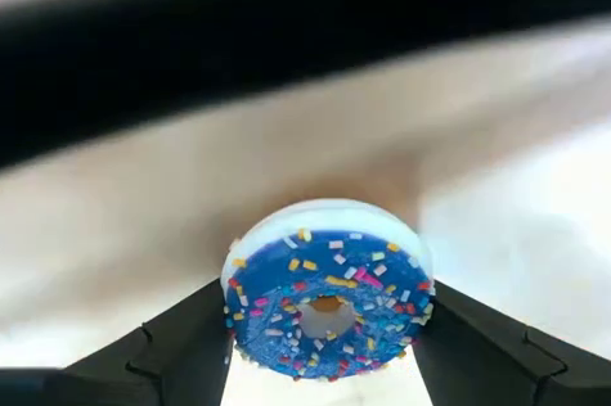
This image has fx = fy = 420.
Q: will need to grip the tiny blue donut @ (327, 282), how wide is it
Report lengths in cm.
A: 4.4 cm wide.
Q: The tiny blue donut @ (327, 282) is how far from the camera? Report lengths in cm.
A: Its depth is about 8.6 cm.
